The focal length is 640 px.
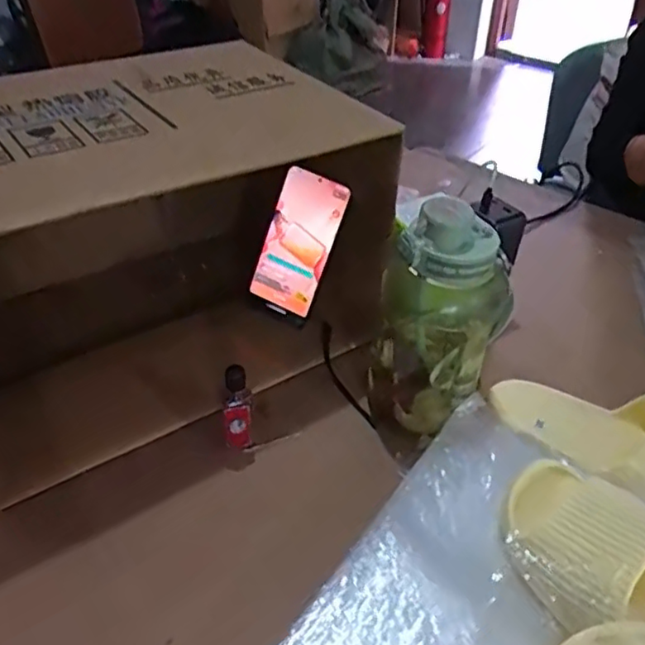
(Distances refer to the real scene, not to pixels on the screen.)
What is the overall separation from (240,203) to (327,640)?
0.504 meters

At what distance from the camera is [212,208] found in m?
0.751

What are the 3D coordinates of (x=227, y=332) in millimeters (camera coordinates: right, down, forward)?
(-99, 11, 669)

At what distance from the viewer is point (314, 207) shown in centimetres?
64.5

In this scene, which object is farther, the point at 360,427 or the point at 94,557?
the point at 360,427

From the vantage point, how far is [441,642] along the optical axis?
43.7cm

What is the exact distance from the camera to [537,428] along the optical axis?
602mm

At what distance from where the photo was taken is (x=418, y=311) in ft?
1.791

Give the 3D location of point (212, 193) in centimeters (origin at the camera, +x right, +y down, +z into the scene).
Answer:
(-12.5, -14.7, 73.0)

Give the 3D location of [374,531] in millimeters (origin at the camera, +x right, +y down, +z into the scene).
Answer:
(39, 159, 487)

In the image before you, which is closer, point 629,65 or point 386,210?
point 386,210

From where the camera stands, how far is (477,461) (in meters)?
0.541

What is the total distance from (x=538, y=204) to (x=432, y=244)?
514mm

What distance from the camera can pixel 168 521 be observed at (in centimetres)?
53.3

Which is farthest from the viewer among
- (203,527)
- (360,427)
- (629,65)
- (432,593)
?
(629,65)

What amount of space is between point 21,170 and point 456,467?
413 mm

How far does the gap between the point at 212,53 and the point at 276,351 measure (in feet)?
1.013

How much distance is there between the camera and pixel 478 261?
0.500 metres

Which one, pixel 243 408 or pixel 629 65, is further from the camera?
pixel 629 65

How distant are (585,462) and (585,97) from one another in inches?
41.13

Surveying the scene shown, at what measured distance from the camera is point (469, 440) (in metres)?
0.556

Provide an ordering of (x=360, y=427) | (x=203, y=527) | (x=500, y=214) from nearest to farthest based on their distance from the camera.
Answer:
(x=203, y=527), (x=360, y=427), (x=500, y=214)

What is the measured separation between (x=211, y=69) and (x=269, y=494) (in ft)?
1.339
